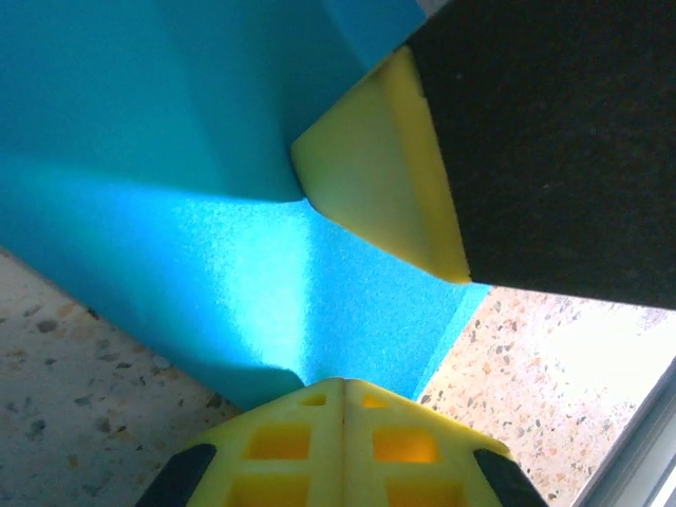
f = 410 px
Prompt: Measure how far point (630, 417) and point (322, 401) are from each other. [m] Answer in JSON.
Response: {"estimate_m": 0.140}

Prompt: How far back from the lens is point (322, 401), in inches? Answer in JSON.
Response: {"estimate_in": 3.2}

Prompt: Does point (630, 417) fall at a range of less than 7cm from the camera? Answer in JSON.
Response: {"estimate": false}

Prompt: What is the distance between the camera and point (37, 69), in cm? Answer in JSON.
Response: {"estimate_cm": 6.5}

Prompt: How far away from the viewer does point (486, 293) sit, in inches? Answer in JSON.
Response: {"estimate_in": 4.6}

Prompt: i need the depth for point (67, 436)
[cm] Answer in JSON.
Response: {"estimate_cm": 7.1}

